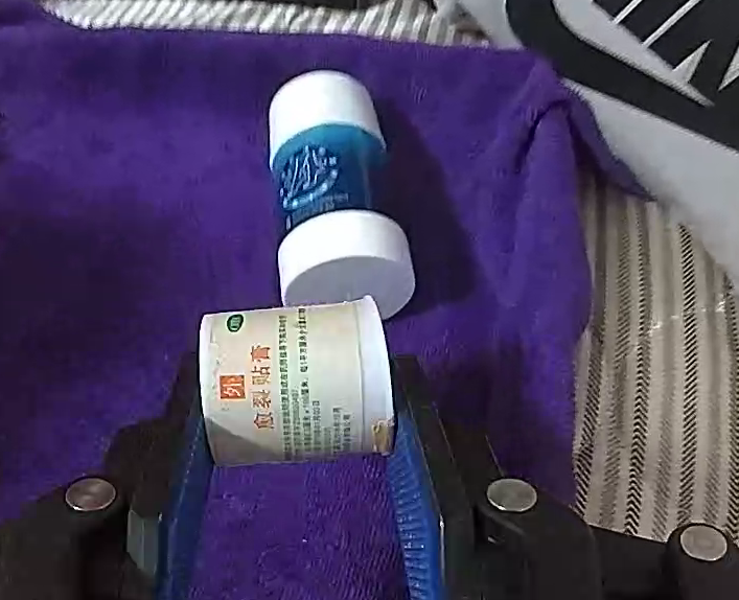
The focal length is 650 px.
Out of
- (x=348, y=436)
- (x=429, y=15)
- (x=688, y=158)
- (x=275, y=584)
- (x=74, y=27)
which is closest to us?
(x=348, y=436)

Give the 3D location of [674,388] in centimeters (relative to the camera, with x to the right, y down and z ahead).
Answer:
(9.1, 2.9, 17.6)

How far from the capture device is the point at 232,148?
221 millimetres

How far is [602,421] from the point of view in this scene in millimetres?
172

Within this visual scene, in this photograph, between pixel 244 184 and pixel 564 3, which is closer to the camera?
pixel 564 3

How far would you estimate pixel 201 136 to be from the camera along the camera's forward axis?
0.23 m

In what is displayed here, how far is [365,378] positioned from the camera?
0.11 metres

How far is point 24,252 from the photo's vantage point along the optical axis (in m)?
0.20

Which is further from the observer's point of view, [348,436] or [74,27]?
[74,27]

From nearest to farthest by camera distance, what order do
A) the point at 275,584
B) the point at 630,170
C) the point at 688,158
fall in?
the point at 275,584 < the point at 688,158 < the point at 630,170

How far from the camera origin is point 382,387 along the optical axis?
0.348 ft

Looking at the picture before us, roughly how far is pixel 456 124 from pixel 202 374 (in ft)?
0.44

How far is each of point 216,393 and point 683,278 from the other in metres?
0.16

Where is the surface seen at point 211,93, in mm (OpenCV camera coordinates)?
(-58, -75, 222)

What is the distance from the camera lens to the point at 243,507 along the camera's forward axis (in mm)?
156

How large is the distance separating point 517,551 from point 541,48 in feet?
0.56

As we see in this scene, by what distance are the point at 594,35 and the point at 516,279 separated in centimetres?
8.0

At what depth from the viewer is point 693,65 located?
0.15 m

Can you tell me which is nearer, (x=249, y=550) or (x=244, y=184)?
(x=249, y=550)

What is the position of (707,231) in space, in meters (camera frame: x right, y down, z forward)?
(0.104, -0.018, 0.178)

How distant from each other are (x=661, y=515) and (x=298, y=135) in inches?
5.87

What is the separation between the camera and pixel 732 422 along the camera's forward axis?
6.63 inches

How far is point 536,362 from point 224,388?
0.08 m
